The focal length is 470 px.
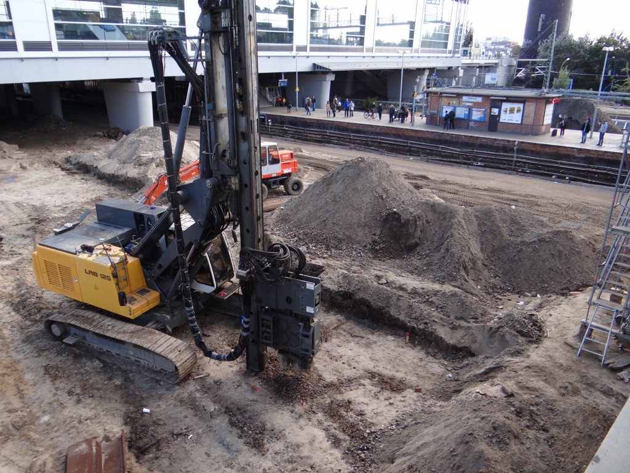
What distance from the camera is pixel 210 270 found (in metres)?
9.00

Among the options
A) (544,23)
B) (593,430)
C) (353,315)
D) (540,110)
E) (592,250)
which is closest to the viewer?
(593,430)

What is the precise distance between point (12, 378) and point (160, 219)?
3594 millimetres

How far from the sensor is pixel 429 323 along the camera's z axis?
9180 millimetres

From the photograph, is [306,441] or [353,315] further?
[353,315]

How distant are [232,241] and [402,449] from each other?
21.8 feet

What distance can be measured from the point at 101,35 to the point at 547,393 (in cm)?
2795

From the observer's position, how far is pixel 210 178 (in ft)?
23.4

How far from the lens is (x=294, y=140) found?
29188mm

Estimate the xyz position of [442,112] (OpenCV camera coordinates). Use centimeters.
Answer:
(793, -770, 2934)

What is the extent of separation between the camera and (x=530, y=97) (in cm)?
2598

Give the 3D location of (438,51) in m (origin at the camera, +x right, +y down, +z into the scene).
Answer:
(13.80, -20.69, 52.84)

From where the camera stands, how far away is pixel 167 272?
8625 mm

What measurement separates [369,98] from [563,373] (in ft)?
119

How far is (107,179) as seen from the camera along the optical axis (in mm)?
19703

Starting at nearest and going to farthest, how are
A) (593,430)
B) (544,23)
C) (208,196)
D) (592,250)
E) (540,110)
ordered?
(593,430)
(208,196)
(592,250)
(540,110)
(544,23)

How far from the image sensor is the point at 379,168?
14312 millimetres

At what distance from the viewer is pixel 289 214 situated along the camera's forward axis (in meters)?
14.6

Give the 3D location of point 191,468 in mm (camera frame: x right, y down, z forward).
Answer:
(-1632, 3065, 6250)

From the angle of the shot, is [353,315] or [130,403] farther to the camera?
[353,315]

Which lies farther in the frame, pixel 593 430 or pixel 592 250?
pixel 592 250

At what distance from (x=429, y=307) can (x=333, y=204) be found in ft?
16.8

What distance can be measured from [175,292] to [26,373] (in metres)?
2.79
